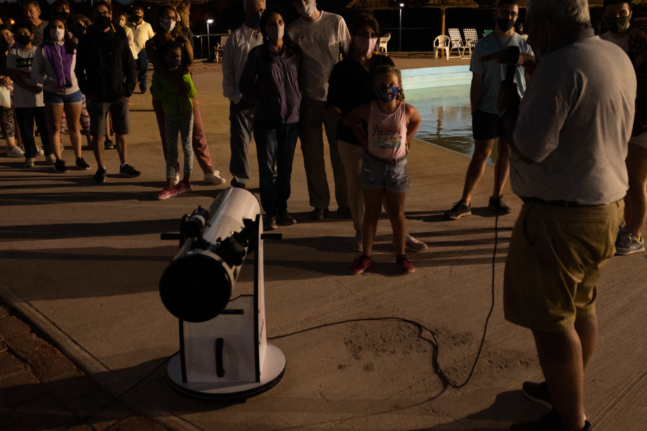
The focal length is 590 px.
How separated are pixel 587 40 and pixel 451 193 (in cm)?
403

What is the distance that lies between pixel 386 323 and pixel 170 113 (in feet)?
11.8

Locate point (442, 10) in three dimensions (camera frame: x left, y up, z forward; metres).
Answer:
(-5.44, 9.36, 26.49)

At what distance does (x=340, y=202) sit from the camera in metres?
5.46

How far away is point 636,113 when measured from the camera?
408 cm

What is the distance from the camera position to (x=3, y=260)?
179 inches

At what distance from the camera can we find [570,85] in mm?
2052

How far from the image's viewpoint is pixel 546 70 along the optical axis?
2.10 m

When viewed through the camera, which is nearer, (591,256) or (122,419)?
(591,256)

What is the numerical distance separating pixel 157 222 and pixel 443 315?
2.84 metres

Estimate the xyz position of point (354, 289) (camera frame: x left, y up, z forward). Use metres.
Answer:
(-0.21, -0.49, 3.97)

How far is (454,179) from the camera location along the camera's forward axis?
6.68 meters

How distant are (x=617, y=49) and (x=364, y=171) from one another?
2.09m

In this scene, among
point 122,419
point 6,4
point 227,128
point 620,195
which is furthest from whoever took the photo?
point 6,4

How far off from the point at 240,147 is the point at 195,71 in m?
15.3

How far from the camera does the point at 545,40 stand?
220 centimetres

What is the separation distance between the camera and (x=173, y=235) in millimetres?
2836

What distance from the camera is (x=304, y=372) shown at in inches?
121

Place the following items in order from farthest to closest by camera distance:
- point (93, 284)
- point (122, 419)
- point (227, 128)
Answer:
point (227, 128), point (93, 284), point (122, 419)

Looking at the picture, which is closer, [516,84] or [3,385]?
[3,385]

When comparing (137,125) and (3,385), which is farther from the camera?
(137,125)

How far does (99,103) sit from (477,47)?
4116mm

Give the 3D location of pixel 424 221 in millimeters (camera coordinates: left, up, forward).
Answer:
(-895, -51, 5273)
